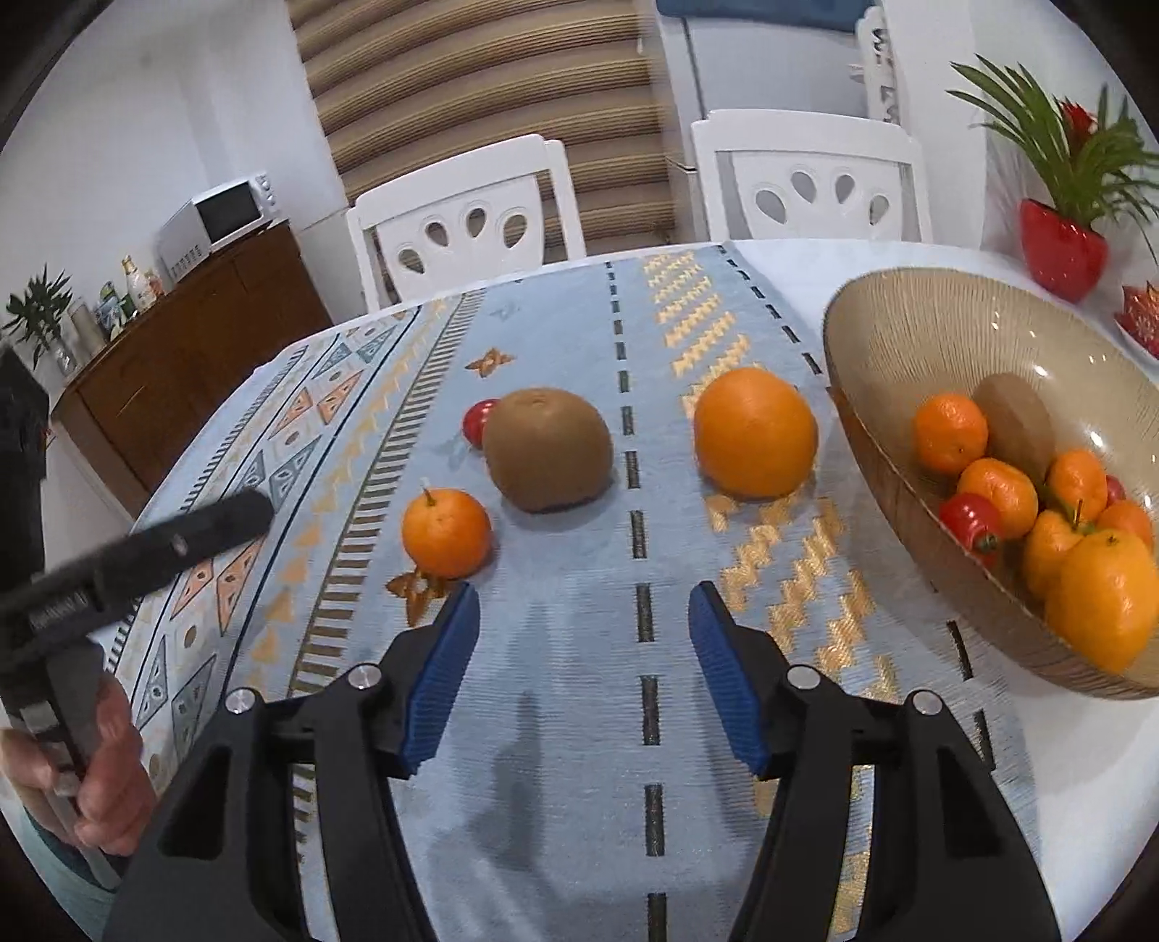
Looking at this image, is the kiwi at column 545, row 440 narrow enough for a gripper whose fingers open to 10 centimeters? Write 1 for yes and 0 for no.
1
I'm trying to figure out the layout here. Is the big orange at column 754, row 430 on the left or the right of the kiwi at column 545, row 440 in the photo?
right
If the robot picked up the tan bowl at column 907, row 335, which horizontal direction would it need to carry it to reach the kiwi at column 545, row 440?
left
